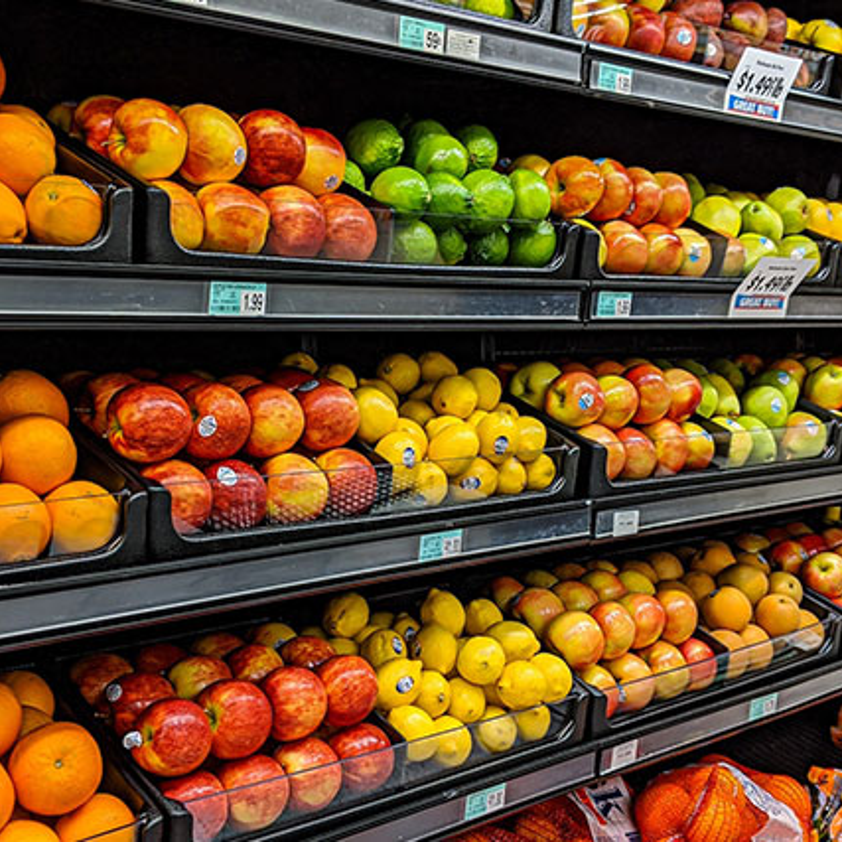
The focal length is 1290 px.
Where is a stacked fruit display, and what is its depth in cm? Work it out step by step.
Pixel: (452, 196)
Edges: (346, 140), (557, 247)
Size in the image = √((557 - 346)² + (247 - 140)²) = 237 px
True size ≈ 22.5 cm
Depth = focal length × true size / size in the image = 1290 × 22.5 / 237 = 122.5 cm
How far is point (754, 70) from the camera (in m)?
1.332
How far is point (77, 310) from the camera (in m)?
0.918
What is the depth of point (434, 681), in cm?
121.6
